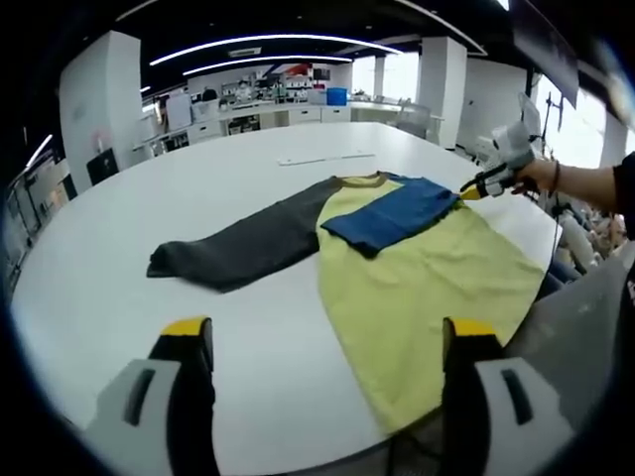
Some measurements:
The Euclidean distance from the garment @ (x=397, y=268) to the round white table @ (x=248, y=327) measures 19.1 centimeters.
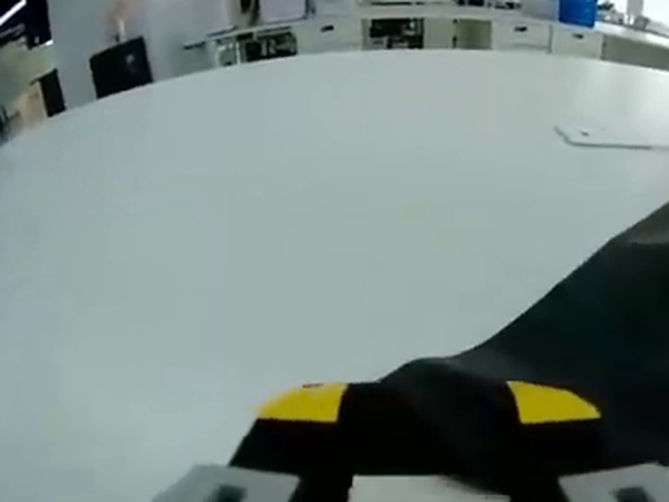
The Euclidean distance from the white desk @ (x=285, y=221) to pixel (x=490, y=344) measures 18.9 centimeters.
